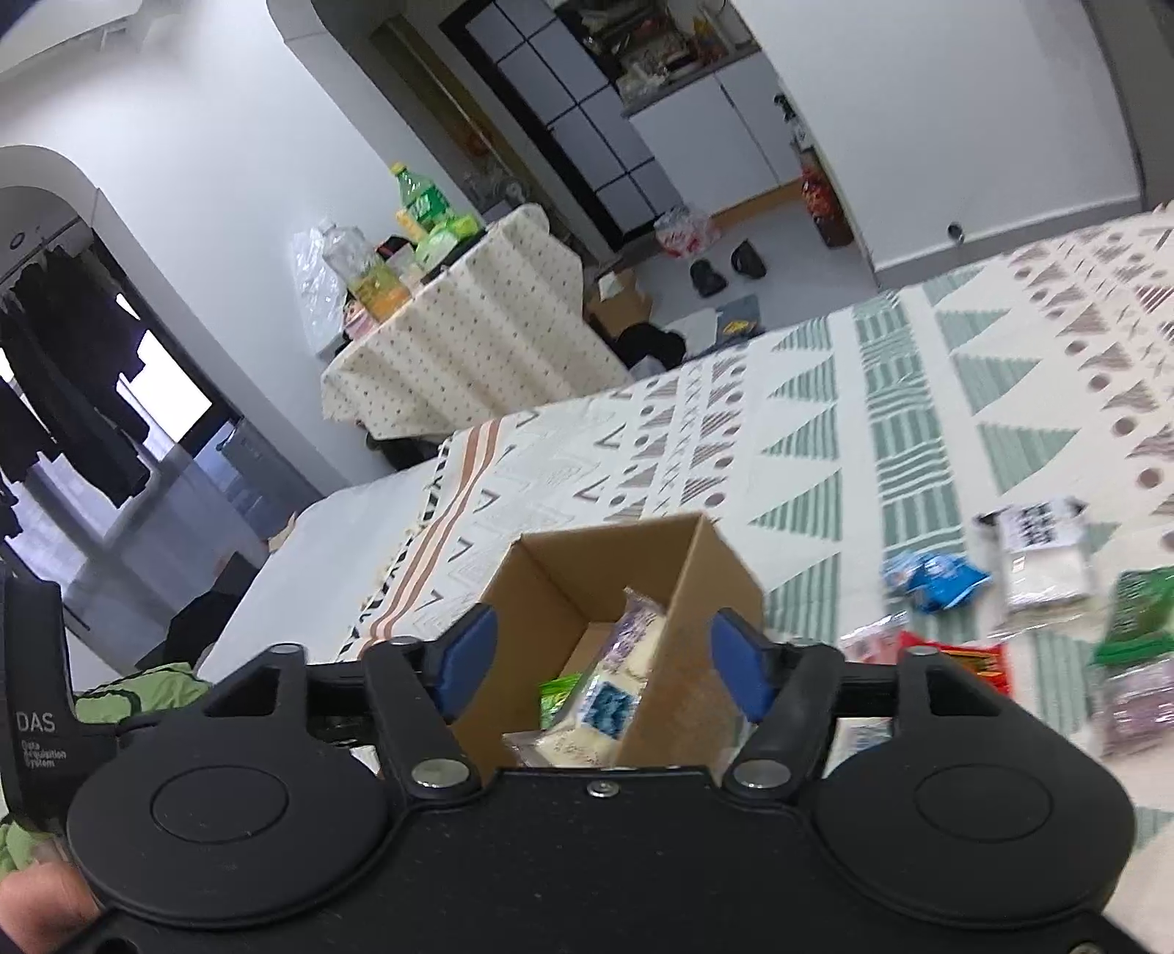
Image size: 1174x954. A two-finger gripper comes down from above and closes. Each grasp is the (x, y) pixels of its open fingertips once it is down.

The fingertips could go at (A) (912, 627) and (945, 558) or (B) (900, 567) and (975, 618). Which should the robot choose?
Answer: A

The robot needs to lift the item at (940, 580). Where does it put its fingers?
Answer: [[911, 637], [958, 548]]

